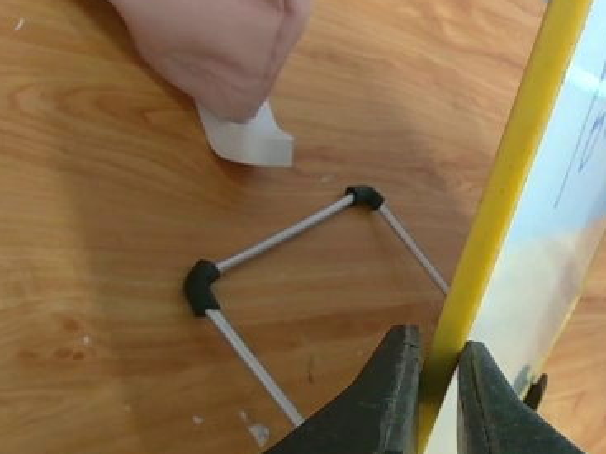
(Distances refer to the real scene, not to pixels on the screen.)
Measure pixel (108, 435) to pixel (20, 246), straight line.

0.073 meters

Find the depth of pixel (129, 10).

0.328 meters

Where along the depth axis is pixel (108, 435), counting from the camera?

0.260 meters

Report the depth value at pixel (516, 45).

0.719 meters

How far is pixel (327, 83) from me, looking through this camera?

0.451 meters

Camera distance of pixel (65, 255)?

0.282 meters

Give the depth of pixel (20, 246) relative to the camera.

0.273 meters

I need to know if pixel (40, 255) is closer than 0.52 meters to the camera. Reply YES or NO.

YES

